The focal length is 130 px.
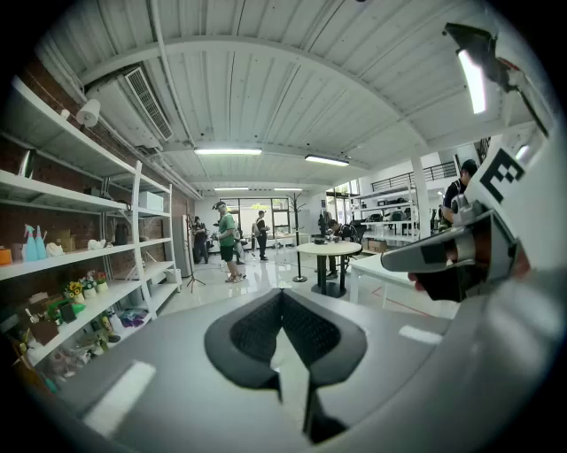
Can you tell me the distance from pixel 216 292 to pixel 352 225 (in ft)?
9.932

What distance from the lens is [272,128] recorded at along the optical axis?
2.099 m

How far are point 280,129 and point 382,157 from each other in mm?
3092

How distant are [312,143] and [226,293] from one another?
11.295 feet

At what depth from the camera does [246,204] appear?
17.861ft

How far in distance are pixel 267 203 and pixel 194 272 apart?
12.278 feet

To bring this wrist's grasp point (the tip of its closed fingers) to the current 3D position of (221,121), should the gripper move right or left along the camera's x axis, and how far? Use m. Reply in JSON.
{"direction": "left", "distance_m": 1.001}

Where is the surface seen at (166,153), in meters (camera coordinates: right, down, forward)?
(-2.237, -1.466, 1.911)

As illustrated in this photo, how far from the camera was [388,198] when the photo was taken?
3.041m

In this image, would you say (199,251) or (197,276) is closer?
(197,276)

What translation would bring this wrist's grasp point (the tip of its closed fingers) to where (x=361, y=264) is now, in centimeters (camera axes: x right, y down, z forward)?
(60.5, 22.6, 82.4)

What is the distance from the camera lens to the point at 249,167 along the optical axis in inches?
144.76

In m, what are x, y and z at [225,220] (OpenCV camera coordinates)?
(-1.090, -0.157, 2.438)

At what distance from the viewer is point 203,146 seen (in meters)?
2.156

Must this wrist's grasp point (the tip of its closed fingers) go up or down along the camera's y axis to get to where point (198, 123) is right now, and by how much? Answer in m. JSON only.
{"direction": "up", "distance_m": 1.786}

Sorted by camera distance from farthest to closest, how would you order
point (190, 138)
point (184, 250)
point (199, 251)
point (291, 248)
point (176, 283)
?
1. point (291, 248)
2. point (199, 251)
3. point (184, 250)
4. point (176, 283)
5. point (190, 138)

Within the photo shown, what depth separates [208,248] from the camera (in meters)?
4.990

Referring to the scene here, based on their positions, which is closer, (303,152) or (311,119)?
(311,119)

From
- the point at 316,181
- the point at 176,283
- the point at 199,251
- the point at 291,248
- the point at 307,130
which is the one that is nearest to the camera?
the point at 176,283

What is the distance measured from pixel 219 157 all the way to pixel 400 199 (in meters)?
4.652

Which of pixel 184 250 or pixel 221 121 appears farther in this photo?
pixel 184 250

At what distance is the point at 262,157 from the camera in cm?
318.9

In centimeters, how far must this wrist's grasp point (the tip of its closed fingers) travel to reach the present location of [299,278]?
259.1

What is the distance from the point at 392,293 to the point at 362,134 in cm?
299.5

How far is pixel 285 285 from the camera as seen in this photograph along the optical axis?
2.330 metres

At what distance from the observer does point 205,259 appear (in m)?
4.043

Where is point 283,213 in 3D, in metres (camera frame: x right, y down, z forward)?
(0.052, -0.650, 5.638)
